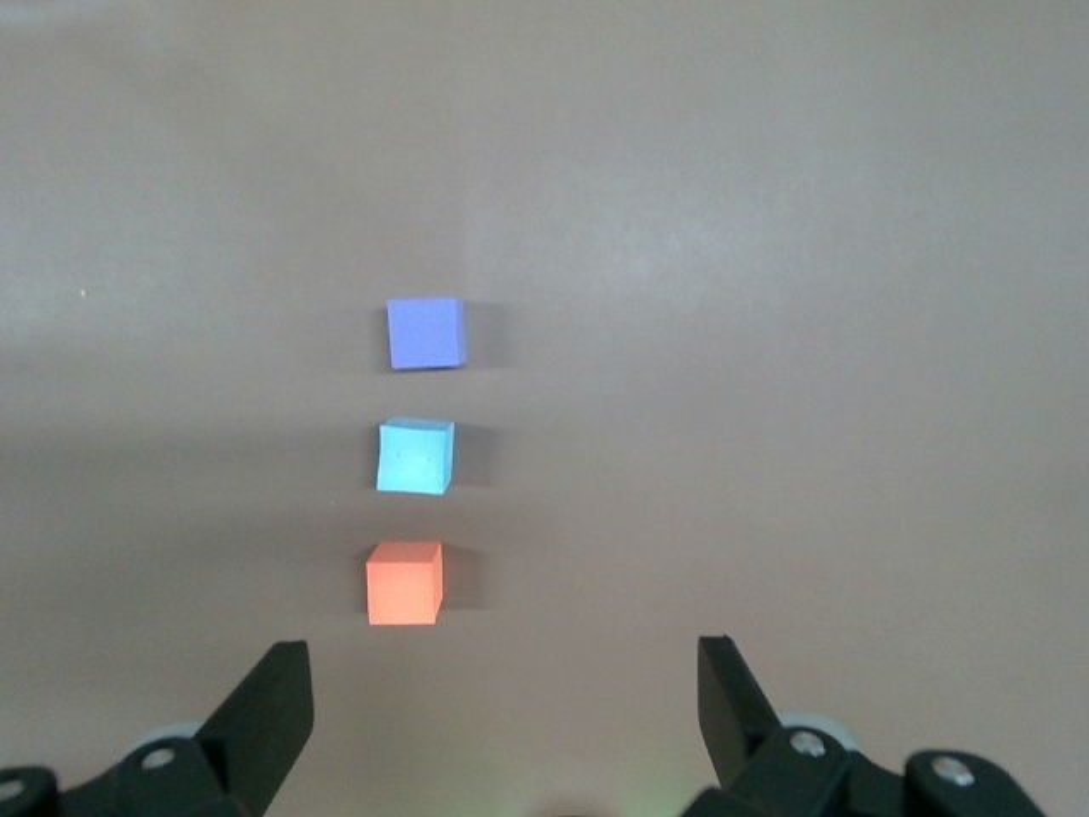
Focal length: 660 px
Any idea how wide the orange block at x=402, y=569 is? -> 6.7cm
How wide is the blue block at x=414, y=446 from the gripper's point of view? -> 6.6cm
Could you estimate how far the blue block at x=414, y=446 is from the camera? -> 59.1cm
